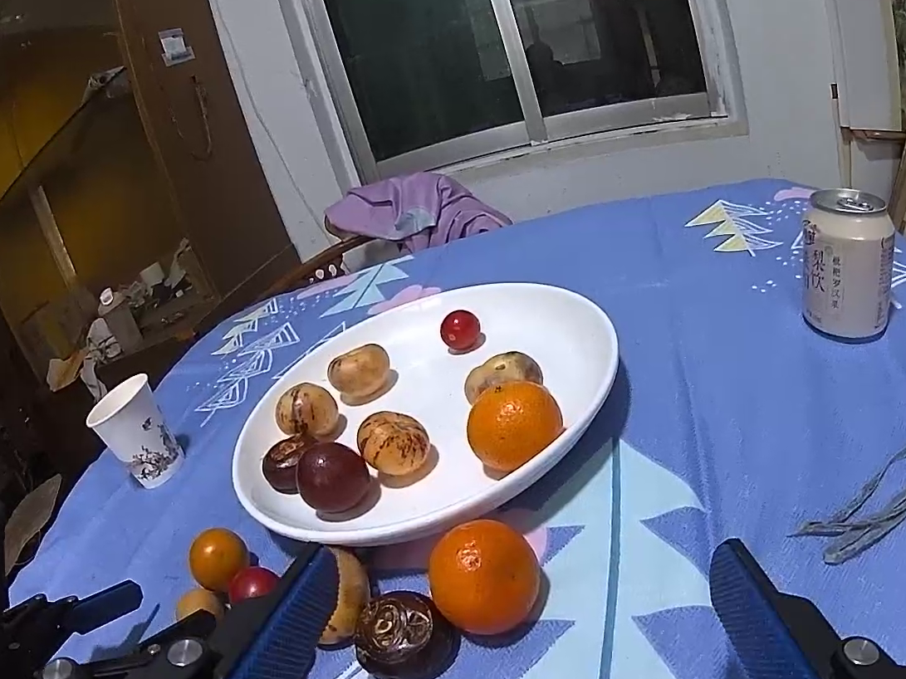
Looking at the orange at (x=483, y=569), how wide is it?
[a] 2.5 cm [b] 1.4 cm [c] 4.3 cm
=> c
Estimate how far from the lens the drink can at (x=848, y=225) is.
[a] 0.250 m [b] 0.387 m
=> a
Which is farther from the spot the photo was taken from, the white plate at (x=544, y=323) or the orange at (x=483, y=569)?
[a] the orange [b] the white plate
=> b
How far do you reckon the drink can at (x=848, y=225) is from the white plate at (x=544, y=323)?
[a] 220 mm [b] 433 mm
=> a
